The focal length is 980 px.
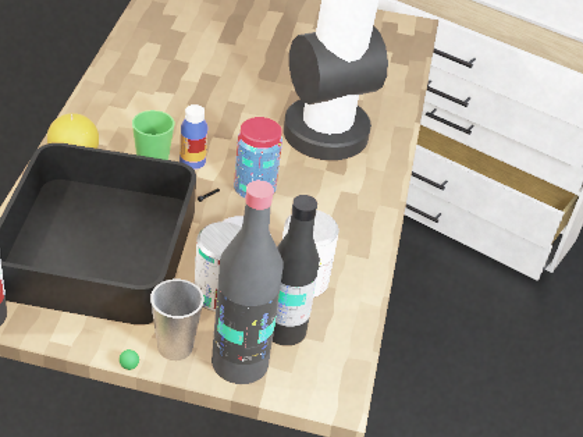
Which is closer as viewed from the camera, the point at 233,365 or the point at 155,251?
the point at 233,365

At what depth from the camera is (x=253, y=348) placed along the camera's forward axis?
4.032ft

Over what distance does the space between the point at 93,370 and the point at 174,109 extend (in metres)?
0.583

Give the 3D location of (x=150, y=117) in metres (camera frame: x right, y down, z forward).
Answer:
(-0.221, -0.159, 1.545)

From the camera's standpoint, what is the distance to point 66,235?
143.7cm

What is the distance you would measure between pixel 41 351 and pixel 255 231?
0.364 m

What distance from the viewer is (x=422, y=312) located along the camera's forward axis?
2495mm

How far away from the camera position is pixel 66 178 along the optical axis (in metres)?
1.529

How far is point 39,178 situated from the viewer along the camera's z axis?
1.492 meters

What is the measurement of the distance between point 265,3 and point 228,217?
2.129 feet

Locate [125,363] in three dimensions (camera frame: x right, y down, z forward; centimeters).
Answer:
(-21.3, 18.8, 125.2)

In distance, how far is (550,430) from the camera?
2266mm

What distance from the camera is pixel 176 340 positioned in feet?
4.115

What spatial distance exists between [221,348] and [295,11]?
0.942 meters

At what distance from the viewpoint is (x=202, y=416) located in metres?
2.177

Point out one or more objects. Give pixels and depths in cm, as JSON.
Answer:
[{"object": "bin", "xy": [95, 231], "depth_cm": 145.0}, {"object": "cup", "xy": [176, 329], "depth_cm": 123.6}]
